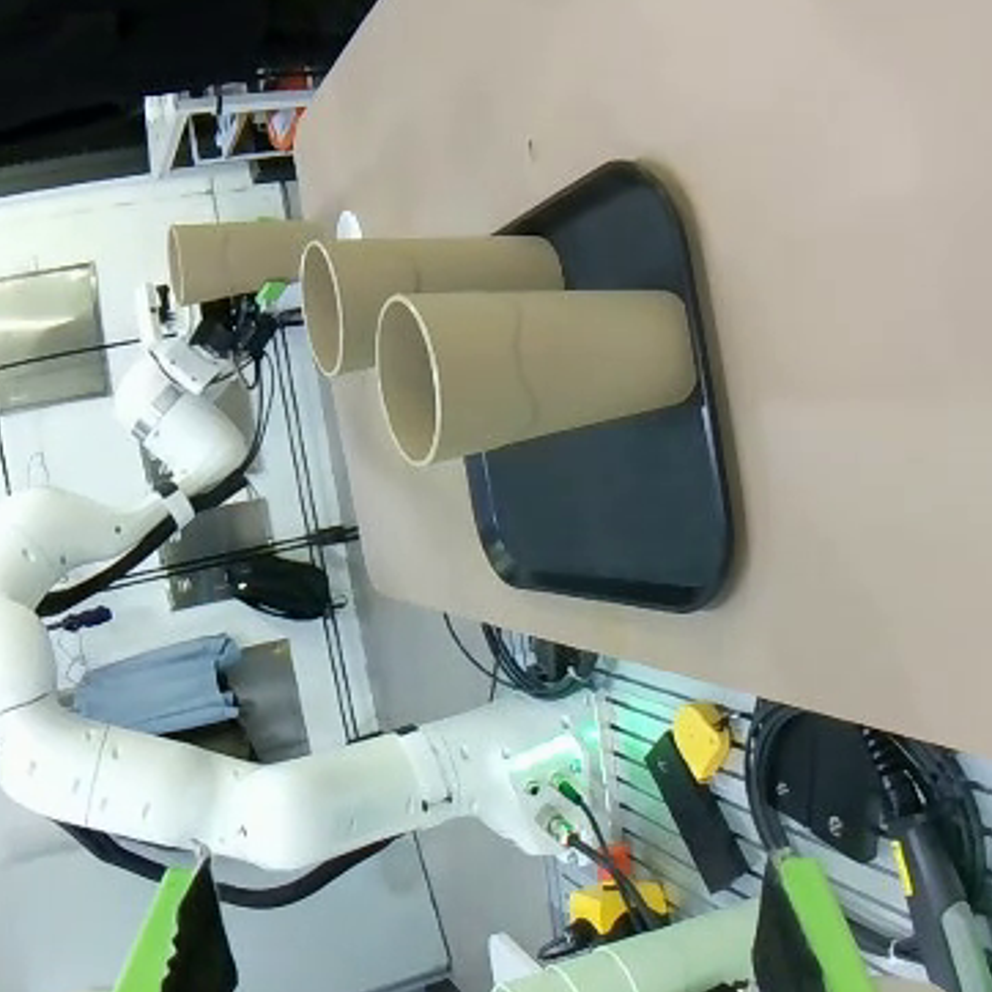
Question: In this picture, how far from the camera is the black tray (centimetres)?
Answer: 64.8

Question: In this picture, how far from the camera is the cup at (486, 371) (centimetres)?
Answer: 45.8

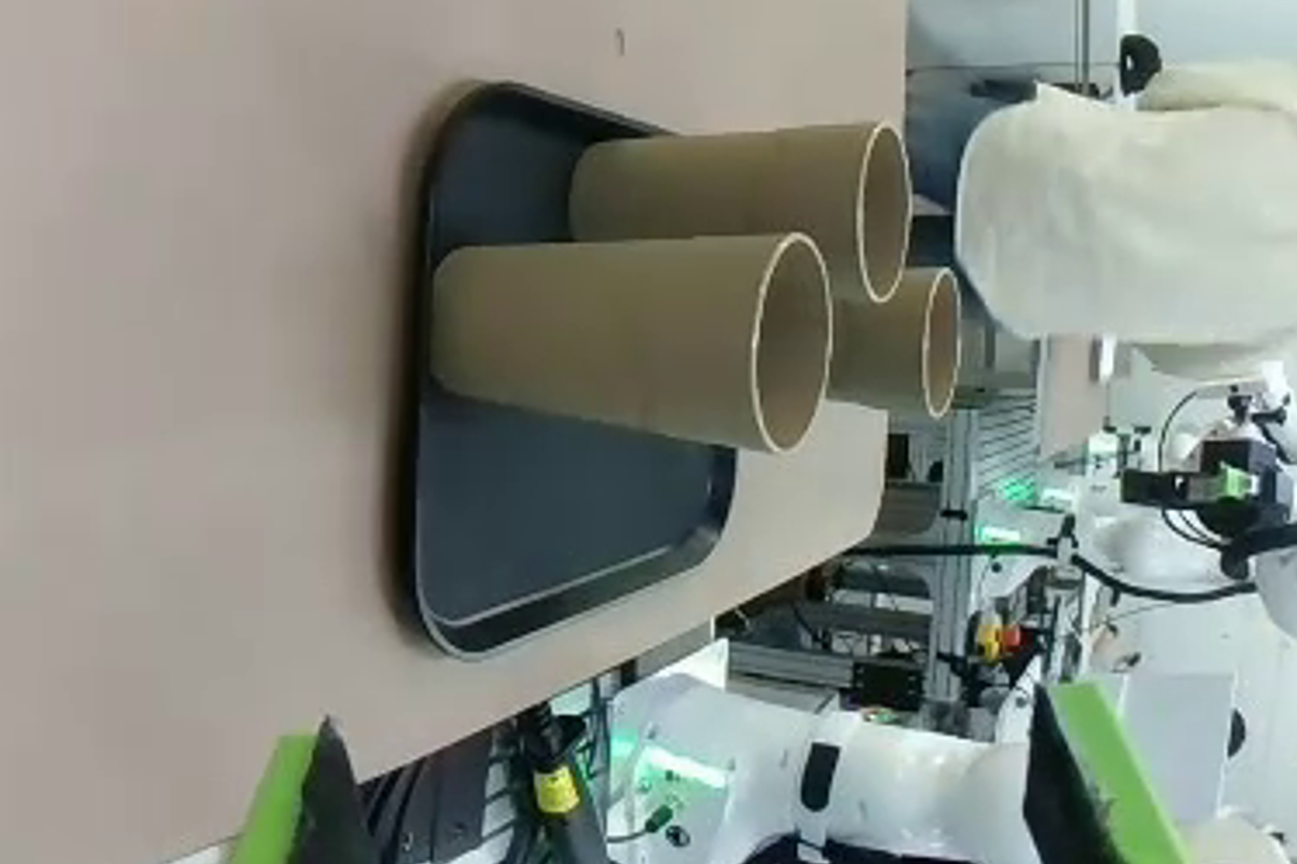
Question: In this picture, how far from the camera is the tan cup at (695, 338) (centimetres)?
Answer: 45.8

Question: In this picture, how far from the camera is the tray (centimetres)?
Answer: 62.5

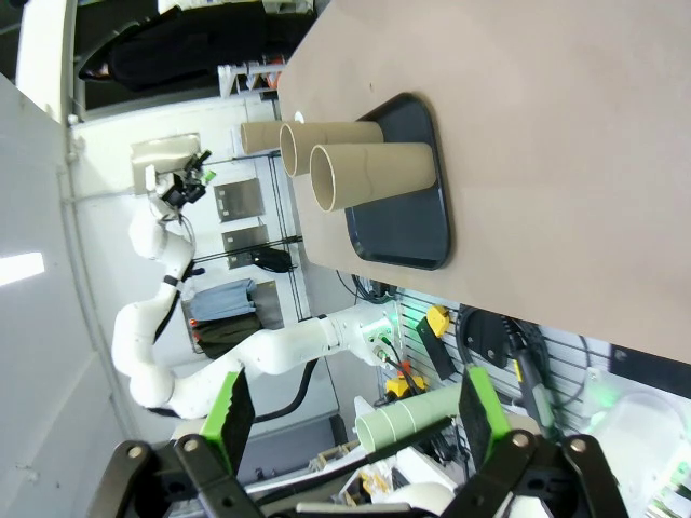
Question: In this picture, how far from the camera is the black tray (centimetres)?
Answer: 64.7

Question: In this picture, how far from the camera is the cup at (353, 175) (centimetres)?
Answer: 45.8

